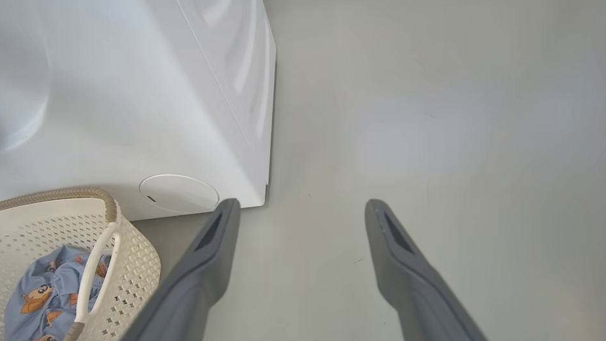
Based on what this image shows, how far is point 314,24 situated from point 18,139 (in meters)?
0.644

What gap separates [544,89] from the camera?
520 millimetres

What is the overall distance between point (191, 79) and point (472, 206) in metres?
0.389

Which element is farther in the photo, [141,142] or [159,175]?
[159,175]

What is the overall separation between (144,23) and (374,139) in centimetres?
39.3

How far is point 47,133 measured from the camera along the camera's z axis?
1.087ft

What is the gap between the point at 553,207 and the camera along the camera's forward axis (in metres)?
0.412

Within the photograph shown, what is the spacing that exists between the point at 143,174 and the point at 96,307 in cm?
16.2

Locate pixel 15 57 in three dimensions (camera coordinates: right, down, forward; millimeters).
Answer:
(-267, -105, 272)

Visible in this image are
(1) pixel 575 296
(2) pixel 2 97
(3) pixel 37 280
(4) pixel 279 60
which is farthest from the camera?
(4) pixel 279 60

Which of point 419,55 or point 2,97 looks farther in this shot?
point 419,55

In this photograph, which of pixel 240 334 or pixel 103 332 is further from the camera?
pixel 240 334

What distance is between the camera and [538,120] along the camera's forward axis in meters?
0.490

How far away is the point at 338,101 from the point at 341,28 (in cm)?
24.2

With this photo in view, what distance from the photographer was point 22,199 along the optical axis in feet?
1.380

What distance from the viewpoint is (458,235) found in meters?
0.419

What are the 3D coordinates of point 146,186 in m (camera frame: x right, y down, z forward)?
(-0.217, 0.022, 0.432)

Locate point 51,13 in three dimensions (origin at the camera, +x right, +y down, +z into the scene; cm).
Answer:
(-19.2, -12.0, 22.3)

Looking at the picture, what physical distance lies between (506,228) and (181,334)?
0.453 meters

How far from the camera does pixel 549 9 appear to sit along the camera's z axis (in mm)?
621

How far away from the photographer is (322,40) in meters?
0.723

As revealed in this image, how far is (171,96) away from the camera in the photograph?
298 millimetres

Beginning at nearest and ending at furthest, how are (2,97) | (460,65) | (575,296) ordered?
1. (2,97)
2. (575,296)
3. (460,65)
